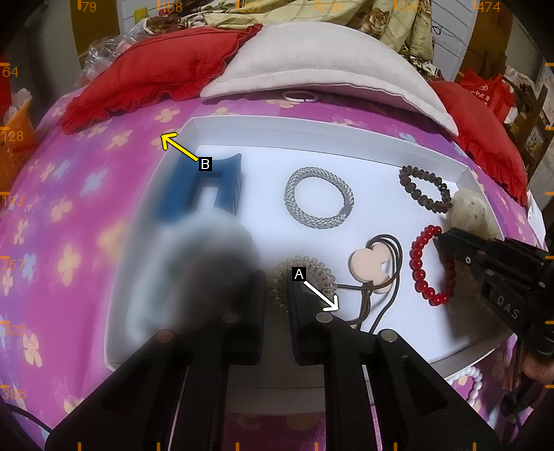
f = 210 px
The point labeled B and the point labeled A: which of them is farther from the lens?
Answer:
the point labeled B
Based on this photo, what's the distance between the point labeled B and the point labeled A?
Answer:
approx. 0.244 metres
